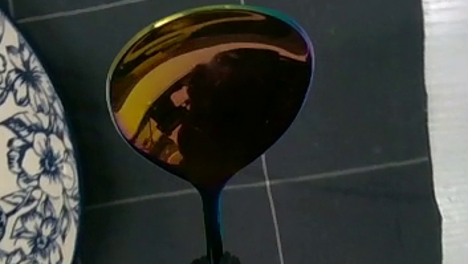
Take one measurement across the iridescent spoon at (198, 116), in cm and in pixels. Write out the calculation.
Real size ≈ 3.8 cm
Edge pixels: (111, 70), (264, 151)
Apparent size = √((264 − 111)² + (151 − 70)²) = 173 px
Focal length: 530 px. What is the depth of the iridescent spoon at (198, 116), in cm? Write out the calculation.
Distance from the camera = focal length × real size / apparent size = 530 × 3.8 / 173 = 11.6 cm
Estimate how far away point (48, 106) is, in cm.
21.9
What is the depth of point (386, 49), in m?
0.22
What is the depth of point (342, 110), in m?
0.23
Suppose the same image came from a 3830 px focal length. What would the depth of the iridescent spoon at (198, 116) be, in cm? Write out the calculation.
Distance from the camera = focal length × real size / apparent size = 3830 × 3.8 / 173 = 84.1 cm
